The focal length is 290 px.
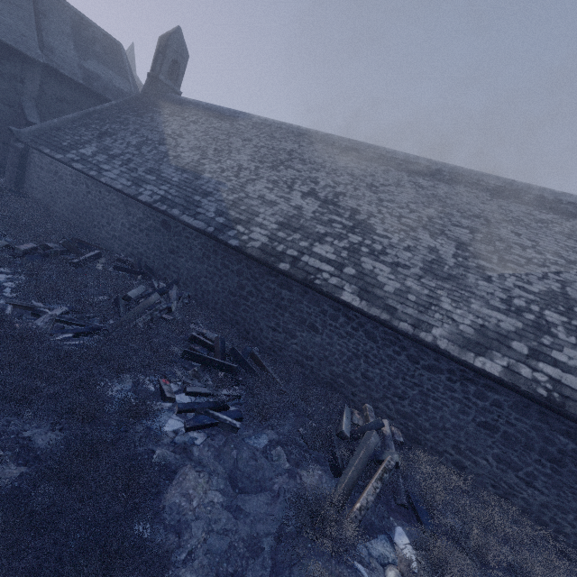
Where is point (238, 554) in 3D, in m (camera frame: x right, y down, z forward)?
(-0.66, 3.48, 3.78)

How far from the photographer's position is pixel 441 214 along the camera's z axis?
10.5 meters

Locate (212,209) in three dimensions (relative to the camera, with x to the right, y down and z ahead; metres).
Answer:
(-2.85, -2.95, 10.80)

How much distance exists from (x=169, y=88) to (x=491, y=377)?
24049 mm

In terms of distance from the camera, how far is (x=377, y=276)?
27.5ft

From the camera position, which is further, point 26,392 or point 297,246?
point 297,246

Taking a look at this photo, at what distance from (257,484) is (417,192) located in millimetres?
11256

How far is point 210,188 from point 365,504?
442 inches

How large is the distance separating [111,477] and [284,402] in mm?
3898

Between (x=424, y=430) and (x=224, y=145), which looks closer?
(x=424, y=430)

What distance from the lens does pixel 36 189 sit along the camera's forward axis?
50.2 ft

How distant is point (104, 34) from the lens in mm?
20984

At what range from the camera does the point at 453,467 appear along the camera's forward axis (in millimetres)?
6934

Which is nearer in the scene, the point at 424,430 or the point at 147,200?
the point at 424,430

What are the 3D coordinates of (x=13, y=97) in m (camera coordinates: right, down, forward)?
(-15.32, -10.61, 16.05)

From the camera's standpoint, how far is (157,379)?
248 inches

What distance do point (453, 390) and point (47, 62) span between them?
25386 millimetres

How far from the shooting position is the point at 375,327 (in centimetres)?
768

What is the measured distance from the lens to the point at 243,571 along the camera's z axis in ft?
11.9

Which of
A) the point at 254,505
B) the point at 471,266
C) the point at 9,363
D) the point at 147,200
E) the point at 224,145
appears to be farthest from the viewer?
the point at 224,145

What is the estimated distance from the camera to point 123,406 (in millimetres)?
5129

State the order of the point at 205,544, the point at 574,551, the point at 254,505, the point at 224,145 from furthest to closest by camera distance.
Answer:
the point at 224,145 → the point at 574,551 → the point at 254,505 → the point at 205,544

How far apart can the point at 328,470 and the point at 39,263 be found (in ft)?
33.1
